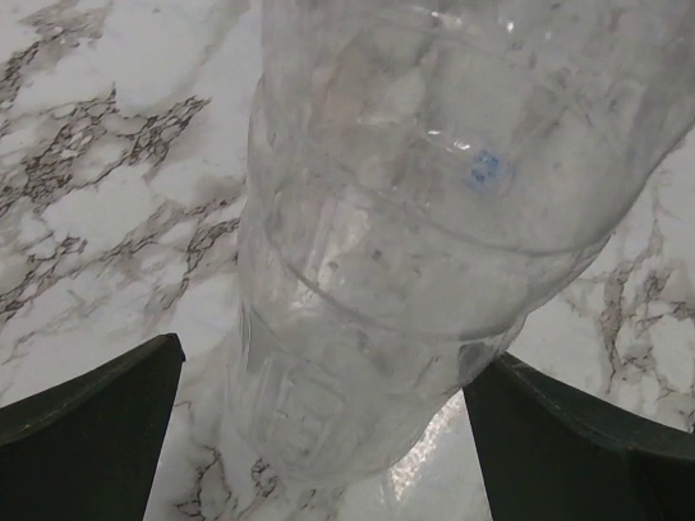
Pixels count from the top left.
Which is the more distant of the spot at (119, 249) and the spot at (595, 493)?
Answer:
the spot at (119, 249)
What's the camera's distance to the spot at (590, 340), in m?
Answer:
0.326 m
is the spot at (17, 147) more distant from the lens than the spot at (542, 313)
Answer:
nope
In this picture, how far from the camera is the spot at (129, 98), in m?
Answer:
0.310 m
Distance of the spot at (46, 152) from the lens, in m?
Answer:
0.280 m
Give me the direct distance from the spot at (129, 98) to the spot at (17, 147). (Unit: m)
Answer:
0.070 m
